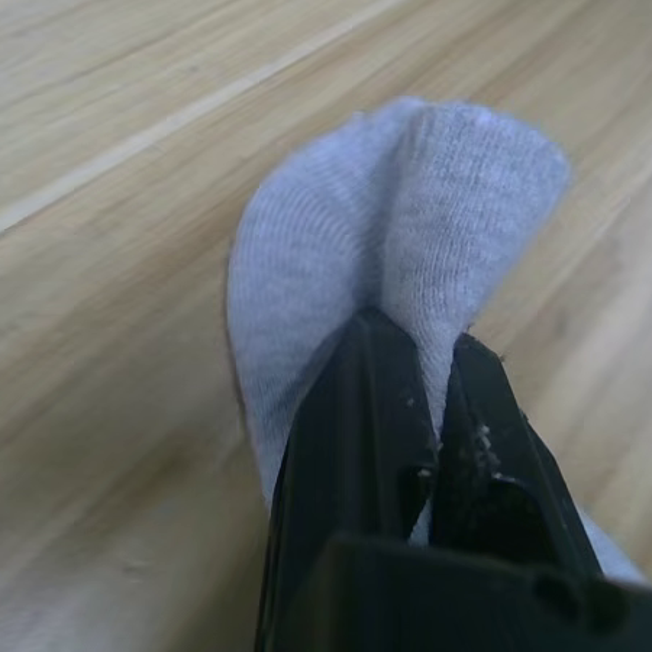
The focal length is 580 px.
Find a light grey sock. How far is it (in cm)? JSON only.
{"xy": [399, 238], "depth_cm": 8.7}
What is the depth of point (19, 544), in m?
0.092
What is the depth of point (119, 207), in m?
0.124
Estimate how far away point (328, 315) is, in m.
0.093
